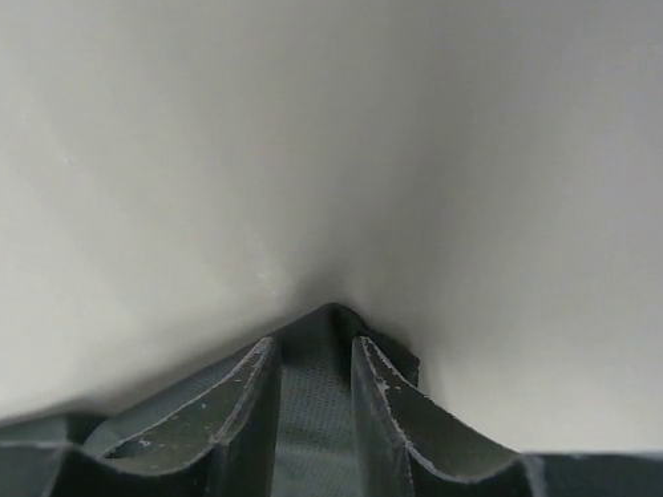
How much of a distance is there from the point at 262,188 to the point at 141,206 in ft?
0.14

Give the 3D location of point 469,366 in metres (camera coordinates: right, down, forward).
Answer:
(0.039, 0.033, 0.144)

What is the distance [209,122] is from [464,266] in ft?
0.25

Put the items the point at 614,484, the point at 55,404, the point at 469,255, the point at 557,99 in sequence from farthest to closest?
the point at 55,404 > the point at 469,255 > the point at 557,99 > the point at 614,484

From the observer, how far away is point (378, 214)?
13.3 cm

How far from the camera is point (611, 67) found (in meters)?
0.10

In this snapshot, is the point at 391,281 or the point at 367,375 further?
the point at 391,281

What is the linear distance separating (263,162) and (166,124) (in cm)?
2.9

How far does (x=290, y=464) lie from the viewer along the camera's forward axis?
171mm

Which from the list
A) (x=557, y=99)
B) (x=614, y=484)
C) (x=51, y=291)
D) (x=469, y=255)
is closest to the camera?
(x=614, y=484)

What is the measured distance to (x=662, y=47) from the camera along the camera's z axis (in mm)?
100

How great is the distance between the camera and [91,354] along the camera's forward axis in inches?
7.68

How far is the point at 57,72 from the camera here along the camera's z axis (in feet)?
0.47

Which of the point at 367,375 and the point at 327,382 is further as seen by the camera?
the point at 327,382

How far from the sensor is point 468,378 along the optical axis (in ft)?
0.48

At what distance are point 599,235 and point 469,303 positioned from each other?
3.5cm

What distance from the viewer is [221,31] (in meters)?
0.12

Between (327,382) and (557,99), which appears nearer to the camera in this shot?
(557,99)

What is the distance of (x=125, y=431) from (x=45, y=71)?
0.426 ft

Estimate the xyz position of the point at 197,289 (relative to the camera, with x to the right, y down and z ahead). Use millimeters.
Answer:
(-42, 13, 163)

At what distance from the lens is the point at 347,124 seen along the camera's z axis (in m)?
0.13

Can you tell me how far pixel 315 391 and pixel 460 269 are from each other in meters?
0.06

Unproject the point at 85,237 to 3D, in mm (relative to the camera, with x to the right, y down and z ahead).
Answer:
(-80, -4, 169)
